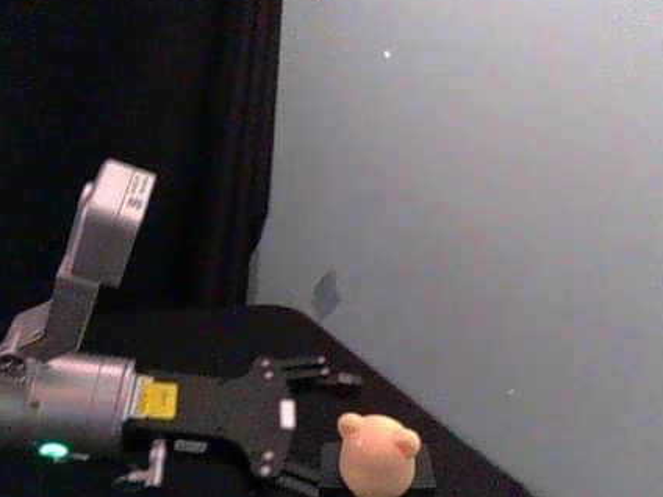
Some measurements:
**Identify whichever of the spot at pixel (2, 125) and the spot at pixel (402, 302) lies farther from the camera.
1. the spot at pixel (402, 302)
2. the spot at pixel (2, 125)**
2

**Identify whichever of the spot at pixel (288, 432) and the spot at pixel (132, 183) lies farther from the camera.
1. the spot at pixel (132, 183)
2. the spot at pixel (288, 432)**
2

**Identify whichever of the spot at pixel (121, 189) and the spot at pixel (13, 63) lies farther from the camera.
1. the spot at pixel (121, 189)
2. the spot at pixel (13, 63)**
2

